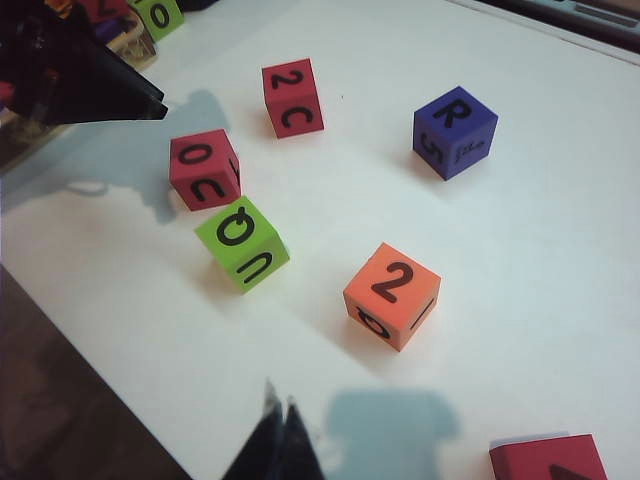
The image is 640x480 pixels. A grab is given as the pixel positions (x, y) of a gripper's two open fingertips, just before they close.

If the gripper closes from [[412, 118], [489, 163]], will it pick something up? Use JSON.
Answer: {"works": true}

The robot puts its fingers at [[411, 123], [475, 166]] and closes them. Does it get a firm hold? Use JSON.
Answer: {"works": true}

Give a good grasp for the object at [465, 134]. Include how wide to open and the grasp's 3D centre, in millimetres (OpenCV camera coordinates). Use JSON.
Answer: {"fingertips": [[402, 142], [501, 132]], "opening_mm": 89, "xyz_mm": [116, -93, 422]}

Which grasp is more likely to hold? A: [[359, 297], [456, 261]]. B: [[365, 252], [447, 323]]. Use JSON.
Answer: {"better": "B", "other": "finger_hits_object"}

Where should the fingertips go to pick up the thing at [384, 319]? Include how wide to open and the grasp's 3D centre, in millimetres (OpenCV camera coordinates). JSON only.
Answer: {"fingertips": [[355, 268], [427, 342]], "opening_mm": 80, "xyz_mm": [49, 50, 350]}

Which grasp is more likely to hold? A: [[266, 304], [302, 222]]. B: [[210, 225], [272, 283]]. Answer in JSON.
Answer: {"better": "B", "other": "slips"}

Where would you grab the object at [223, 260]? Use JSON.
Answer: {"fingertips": [[210, 274], [279, 223]]}

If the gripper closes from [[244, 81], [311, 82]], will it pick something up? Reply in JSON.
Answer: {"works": false, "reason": "finger_hits_object"}

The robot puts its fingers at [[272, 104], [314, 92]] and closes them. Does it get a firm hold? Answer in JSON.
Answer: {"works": false, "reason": "too_narrow"}

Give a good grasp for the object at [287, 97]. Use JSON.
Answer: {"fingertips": [[260, 110], [327, 96]]}

